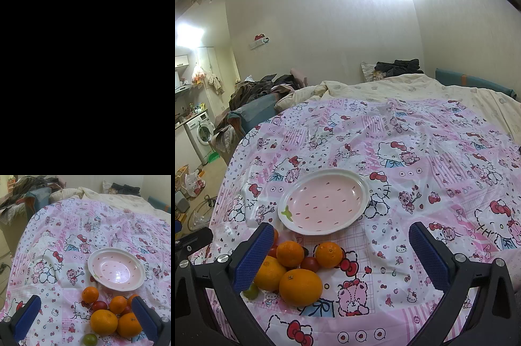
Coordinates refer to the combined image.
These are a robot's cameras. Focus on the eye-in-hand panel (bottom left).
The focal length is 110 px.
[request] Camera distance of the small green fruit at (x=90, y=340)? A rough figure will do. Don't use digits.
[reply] one hundred sixty-eight millimetres
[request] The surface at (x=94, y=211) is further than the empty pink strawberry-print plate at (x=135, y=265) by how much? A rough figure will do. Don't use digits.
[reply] three hundred six millimetres
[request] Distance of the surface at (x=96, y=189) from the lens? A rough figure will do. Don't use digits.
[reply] one thousand four hundred fourteen millimetres
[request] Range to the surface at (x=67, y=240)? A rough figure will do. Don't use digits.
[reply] four hundred thirty-six millimetres
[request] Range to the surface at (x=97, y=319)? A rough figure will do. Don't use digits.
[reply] one hundred ninety-one millimetres
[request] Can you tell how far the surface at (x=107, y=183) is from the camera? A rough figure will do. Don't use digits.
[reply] one thousand three hundred thirty-two millimetres
